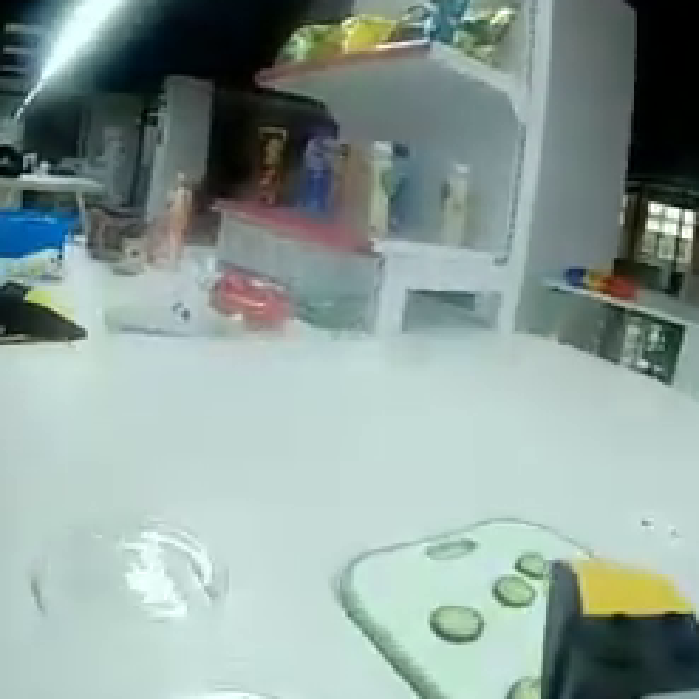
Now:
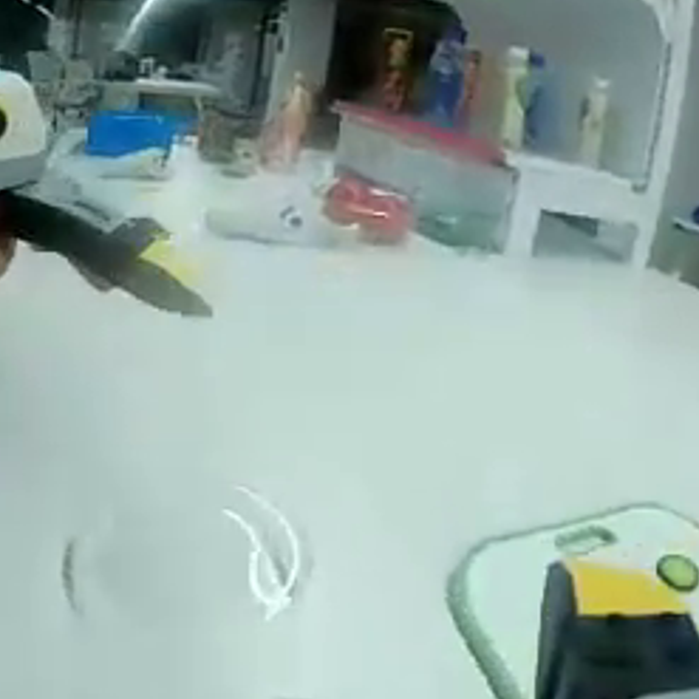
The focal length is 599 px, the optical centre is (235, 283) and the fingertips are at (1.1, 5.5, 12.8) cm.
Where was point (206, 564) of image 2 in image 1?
[144, 575]
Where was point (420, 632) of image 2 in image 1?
[321, 618]
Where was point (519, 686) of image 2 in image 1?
[411, 655]
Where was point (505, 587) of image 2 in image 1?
[388, 585]
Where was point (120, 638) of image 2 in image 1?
[84, 635]
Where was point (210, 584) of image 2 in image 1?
[150, 589]
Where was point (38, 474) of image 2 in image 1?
out of view
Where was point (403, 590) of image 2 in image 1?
[303, 589]
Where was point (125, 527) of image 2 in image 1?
[74, 551]
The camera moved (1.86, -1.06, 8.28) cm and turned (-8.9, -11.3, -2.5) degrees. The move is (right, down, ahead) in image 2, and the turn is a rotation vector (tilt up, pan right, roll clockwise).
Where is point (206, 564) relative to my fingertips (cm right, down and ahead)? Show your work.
Match in image 1: (144, 575)
Lens distortion: too large to triangulate
Depth by eye ~ 25.4 cm
Right of the camera ~ -1.3 cm
Down from the camera ~ 13.0 cm
Offset = (right, down, depth) - fingertips = (-1.3, 13.0, 25.4) - (1.1, 5.5, 12.8) = (-2.4, 7.5, 12.6) cm
Between the fingers? no
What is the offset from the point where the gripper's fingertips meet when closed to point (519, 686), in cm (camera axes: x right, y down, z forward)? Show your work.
Match in image 1: (411, 655)
Lens distortion: too large to triangulate
Depth by eye ~ 18.4 cm
Right of the camera ~ 11.7 cm
Down from the camera ~ 16.6 cm
Offset = (right, down, depth) - fingertips = (11.7, 16.6, 18.4) - (1.1, 5.5, 12.8) = (10.6, 11.1, 5.6) cm
Between the fingers? no
